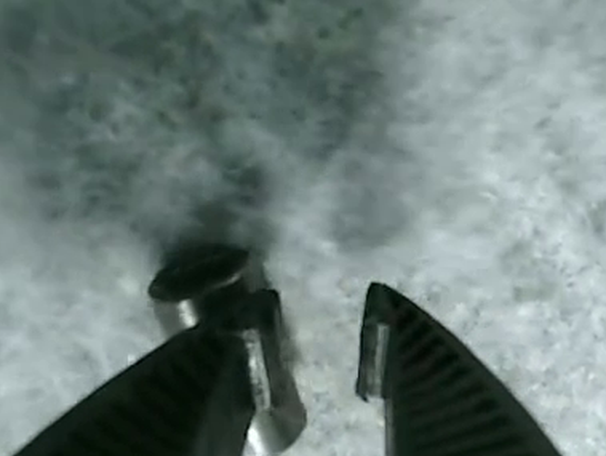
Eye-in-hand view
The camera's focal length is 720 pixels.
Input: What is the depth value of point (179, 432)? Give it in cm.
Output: Around 9.6 centimetres.
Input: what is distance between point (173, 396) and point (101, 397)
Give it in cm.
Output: Close to 1.0 centimetres.
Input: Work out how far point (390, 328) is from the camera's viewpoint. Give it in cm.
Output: Looks like 11.5 centimetres.
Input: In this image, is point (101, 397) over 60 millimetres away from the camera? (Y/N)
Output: Y
